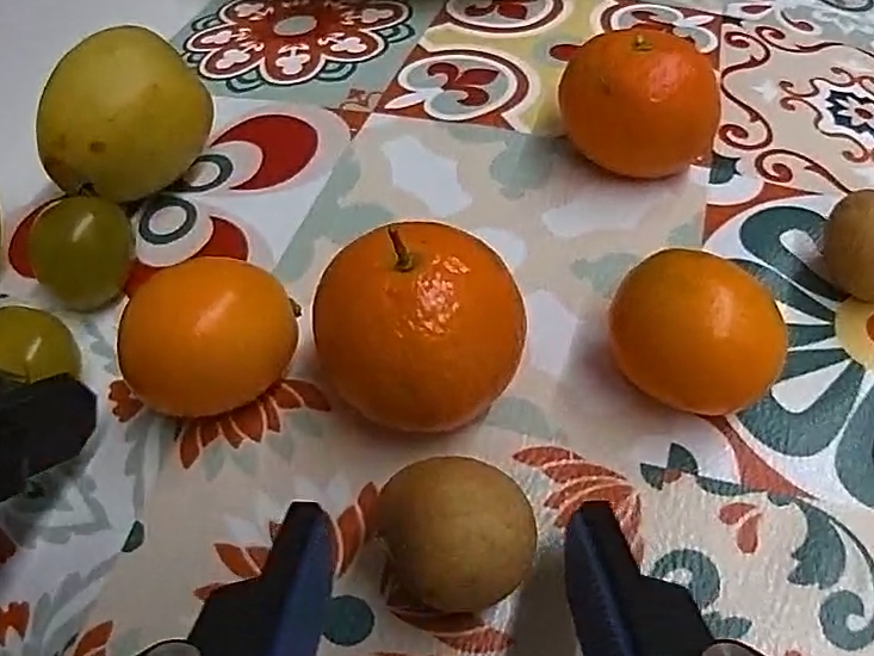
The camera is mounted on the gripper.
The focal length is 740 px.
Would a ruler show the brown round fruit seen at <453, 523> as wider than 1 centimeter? Yes
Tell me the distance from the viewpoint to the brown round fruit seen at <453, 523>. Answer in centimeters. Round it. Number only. 11
